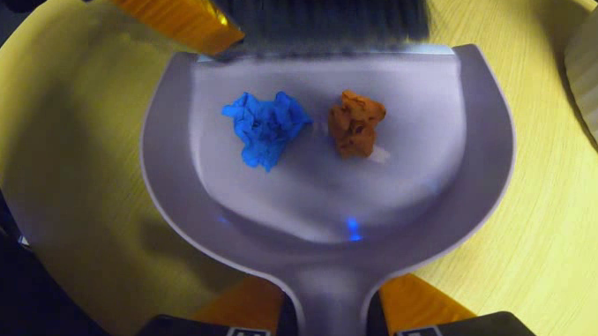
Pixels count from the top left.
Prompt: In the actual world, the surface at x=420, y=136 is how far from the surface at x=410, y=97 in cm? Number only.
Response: 2.8

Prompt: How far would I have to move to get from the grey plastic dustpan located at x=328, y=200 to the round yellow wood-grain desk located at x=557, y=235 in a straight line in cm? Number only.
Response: 16.2

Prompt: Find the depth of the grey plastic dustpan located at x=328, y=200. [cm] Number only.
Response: 15.2

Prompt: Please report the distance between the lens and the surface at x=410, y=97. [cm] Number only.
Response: 15.3

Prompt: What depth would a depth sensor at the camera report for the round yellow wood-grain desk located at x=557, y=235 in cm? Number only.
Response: 12.5

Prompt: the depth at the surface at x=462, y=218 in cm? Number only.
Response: 11.5

